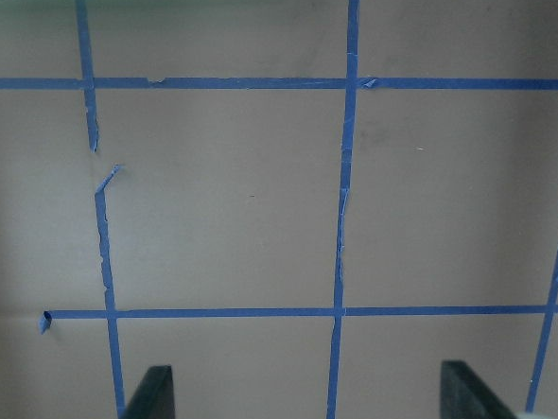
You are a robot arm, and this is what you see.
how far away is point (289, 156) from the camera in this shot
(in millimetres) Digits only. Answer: 429
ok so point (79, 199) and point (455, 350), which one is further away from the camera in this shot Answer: point (455, 350)
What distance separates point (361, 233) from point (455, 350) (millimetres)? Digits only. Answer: 182
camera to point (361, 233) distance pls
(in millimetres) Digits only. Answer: 454
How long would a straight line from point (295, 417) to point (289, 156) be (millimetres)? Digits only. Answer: 306
